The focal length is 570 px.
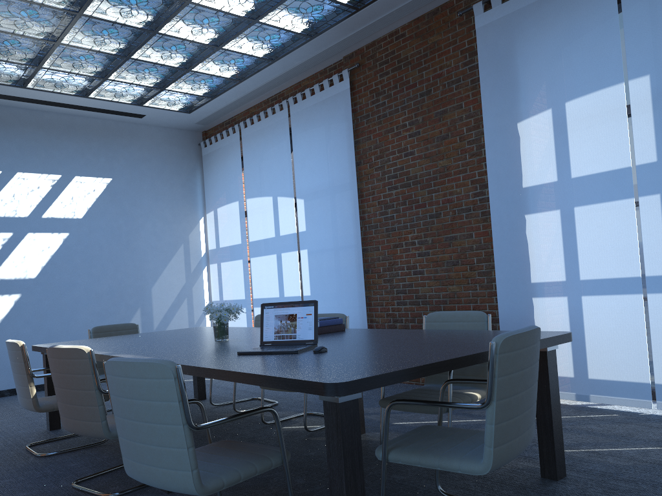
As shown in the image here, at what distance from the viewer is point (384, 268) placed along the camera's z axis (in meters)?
6.70

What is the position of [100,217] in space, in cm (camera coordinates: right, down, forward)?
(-350, -80, 871)

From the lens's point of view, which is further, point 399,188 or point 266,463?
point 399,188

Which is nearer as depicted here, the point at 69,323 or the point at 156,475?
the point at 156,475

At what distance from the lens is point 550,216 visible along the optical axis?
5.03 m

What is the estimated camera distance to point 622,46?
5052 mm

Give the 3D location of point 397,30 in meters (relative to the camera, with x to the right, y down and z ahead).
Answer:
(0.75, -2.69, 6.41)

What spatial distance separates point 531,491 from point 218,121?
7875mm

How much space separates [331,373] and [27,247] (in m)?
7.15

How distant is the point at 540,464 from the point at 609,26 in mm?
3496

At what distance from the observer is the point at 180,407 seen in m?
2.28

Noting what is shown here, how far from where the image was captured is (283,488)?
133 inches

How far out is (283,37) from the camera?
649 cm

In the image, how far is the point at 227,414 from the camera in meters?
5.53

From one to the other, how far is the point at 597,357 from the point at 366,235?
3018 millimetres

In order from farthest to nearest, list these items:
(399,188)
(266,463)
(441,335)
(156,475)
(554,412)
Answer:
1. (399,188)
2. (441,335)
3. (554,412)
4. (266,463)
5. (156,475)

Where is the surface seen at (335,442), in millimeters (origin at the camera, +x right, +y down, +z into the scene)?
(19, 665, 2214)

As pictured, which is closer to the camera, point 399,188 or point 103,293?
point 399,188

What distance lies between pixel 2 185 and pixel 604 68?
7.48 m

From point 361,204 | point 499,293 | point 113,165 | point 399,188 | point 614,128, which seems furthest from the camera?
point 113,165

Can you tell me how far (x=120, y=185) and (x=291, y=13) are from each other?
438 cm

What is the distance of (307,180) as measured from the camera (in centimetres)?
762

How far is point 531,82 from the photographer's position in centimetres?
512
